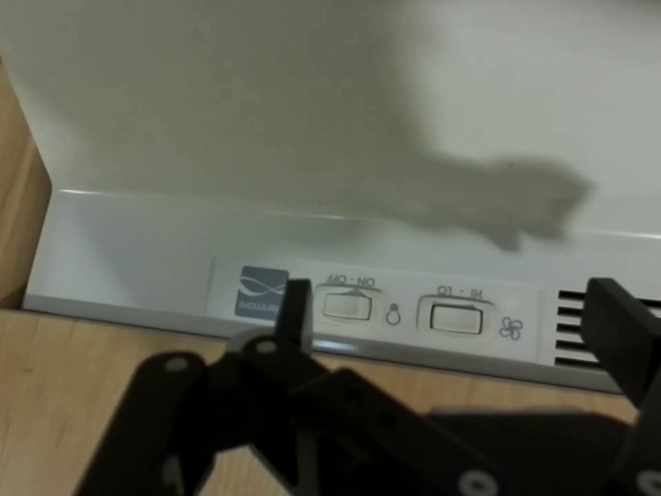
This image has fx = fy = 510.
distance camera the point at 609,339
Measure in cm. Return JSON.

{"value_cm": 14.0}

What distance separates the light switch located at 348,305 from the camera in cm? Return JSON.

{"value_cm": 21.8}

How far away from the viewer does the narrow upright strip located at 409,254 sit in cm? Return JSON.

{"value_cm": 21.6}

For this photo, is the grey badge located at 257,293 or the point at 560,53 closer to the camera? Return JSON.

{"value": "point at 560,53"}

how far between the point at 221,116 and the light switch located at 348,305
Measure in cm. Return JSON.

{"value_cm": 9.2}

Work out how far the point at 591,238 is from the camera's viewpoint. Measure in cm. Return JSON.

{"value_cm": 19.9}

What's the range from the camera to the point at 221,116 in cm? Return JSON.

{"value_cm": 19.4}

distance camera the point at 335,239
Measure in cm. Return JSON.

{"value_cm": 22.5}

